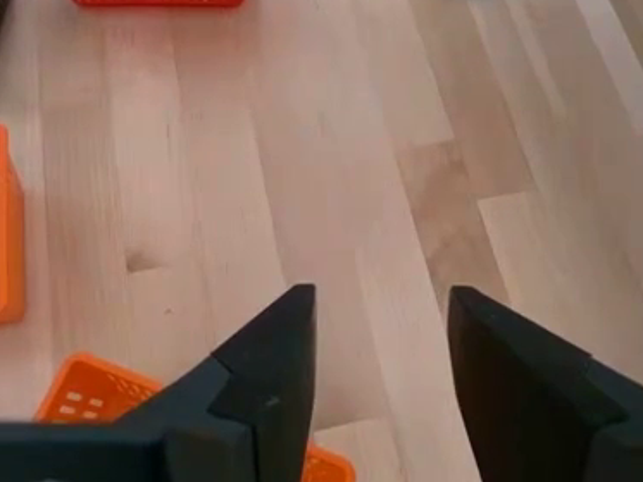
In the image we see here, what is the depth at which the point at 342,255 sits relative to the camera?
0.370 metres

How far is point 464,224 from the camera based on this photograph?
385 mm

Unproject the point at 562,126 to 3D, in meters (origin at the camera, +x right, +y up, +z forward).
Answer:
(0.183, 0.087, 0.418)

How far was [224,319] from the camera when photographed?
34.9 centimetres

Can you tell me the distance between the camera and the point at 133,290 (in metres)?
0.351

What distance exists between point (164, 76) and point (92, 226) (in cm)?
12.4

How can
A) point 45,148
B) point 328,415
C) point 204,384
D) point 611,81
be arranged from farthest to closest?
point 611,81, point 45,148, point 328,415, point 204,384

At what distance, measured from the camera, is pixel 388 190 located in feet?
1.277

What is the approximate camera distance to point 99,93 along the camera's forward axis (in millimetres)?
398

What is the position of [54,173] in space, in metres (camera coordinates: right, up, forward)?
(-0.179, 0.046, 0.374)

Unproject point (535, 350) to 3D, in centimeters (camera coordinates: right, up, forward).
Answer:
(3.0, -1.6, 7.9)

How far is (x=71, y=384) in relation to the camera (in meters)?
0.286

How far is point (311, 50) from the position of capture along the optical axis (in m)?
0.426

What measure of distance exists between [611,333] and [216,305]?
0.846ft

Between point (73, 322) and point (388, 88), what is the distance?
0.891ft

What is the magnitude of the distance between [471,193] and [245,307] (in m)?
0.175

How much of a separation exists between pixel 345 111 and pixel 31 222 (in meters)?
0.226

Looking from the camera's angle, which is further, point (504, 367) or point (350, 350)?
point (350, 350)

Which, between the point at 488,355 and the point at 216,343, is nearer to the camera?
the point at 488,355

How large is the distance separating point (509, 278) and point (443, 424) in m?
0.107

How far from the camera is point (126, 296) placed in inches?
13.75

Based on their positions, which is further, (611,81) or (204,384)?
(611,81)

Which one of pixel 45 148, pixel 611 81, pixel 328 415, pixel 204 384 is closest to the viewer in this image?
pixel 204 384
